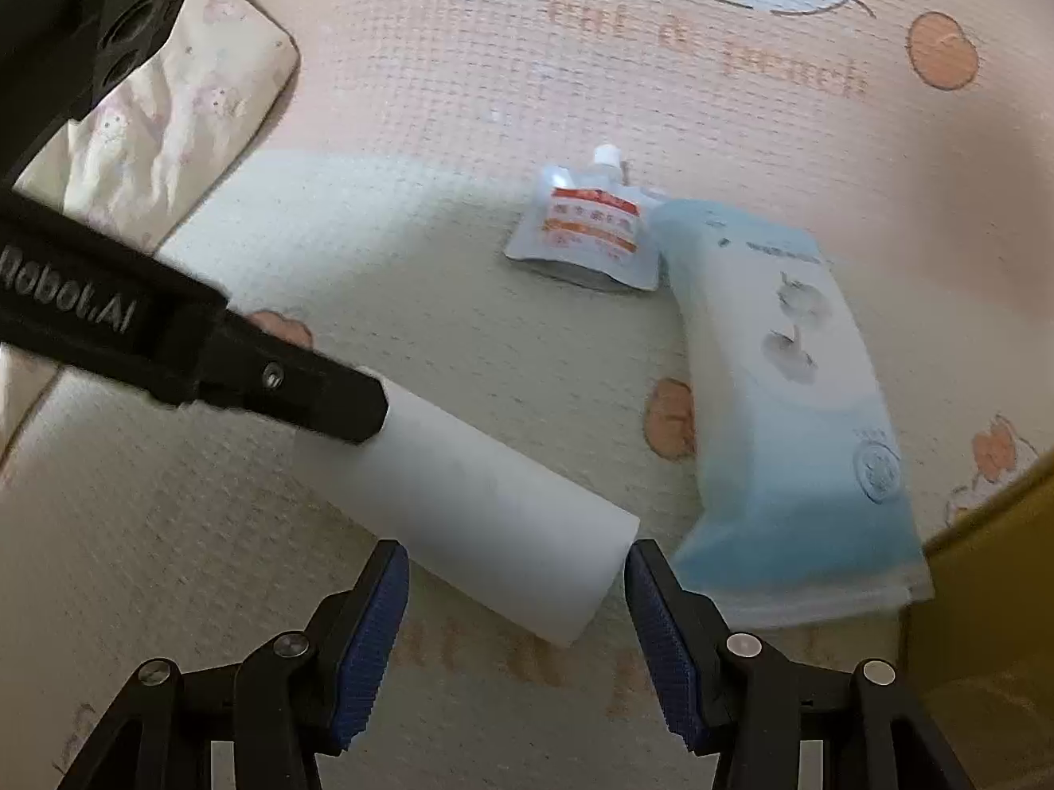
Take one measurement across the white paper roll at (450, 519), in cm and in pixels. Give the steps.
Physical span ≈ 4.3 cm
Edges: (424, 567), (495, 439)
Apparent span = √((495 - 424)² + (567 - 439)²) = 146 px
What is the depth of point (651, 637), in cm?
9.4
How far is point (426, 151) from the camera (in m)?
0.285
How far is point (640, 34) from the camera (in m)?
0.232
